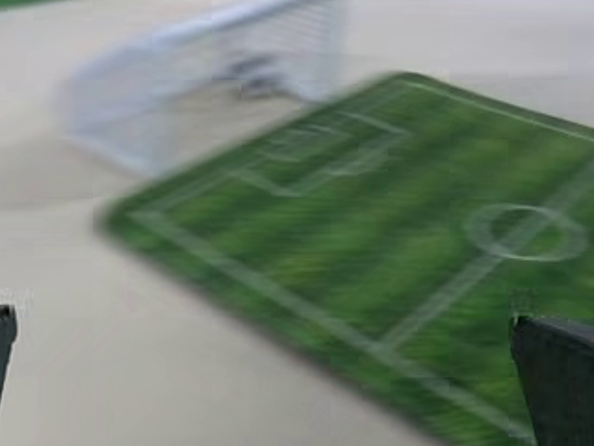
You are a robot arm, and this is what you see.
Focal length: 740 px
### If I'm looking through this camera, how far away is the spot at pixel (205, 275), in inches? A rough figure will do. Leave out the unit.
9

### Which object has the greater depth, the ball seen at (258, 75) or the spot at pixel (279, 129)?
ball seen at (258, 75)

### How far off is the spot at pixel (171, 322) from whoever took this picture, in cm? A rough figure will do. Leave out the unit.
22

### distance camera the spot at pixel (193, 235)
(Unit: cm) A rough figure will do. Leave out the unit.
26

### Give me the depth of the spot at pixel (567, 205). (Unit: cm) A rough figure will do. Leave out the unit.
28

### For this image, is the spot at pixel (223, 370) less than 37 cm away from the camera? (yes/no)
yes

